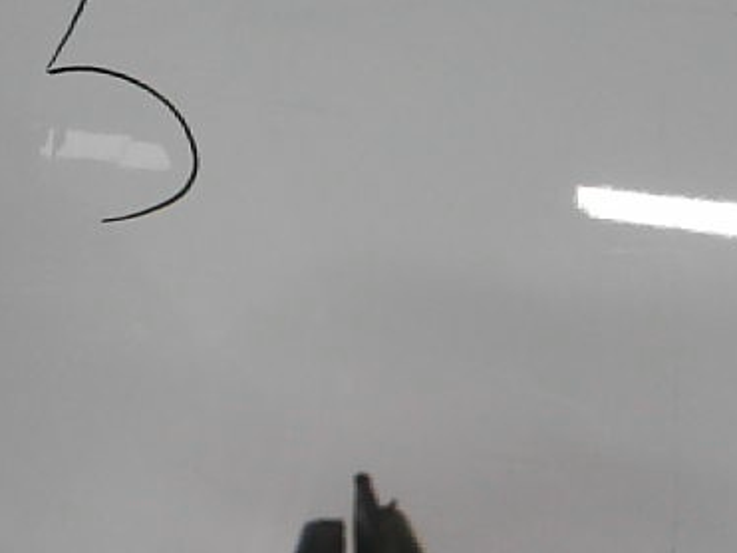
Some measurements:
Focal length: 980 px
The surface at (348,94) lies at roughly 0.388 m from the camera.
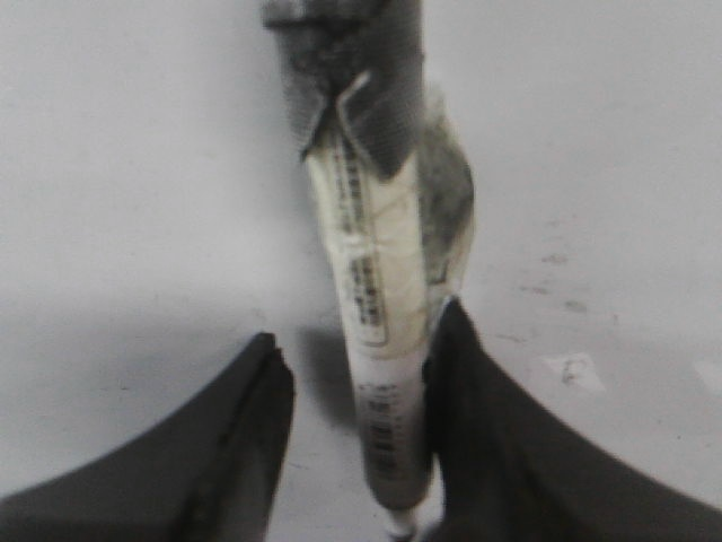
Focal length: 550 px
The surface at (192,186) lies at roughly 0.110 m from the camera.
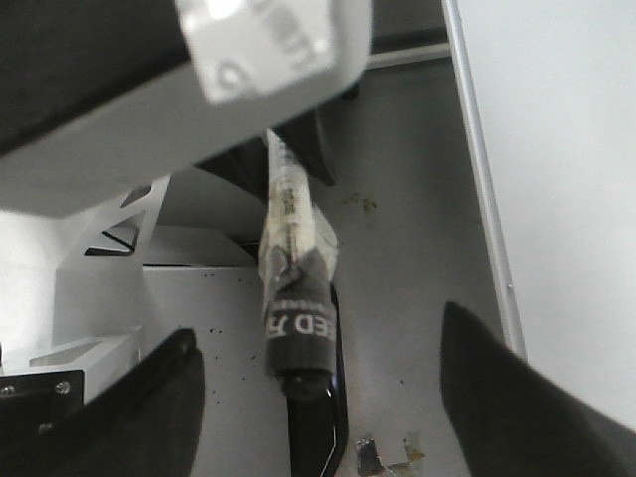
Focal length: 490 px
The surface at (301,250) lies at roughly 0.149 m from the camera.
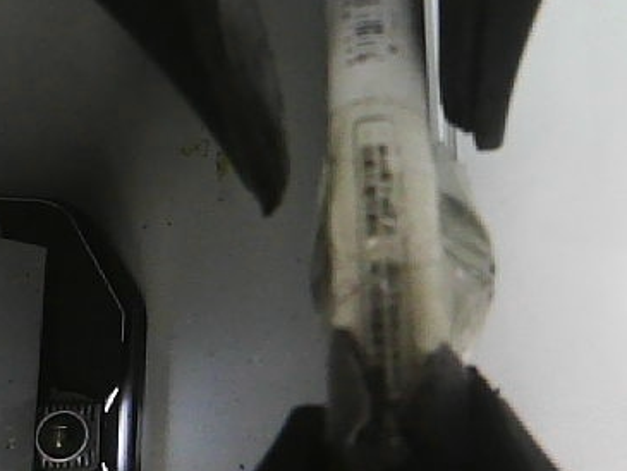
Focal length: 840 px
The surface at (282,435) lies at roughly 0.108 m from the camera.
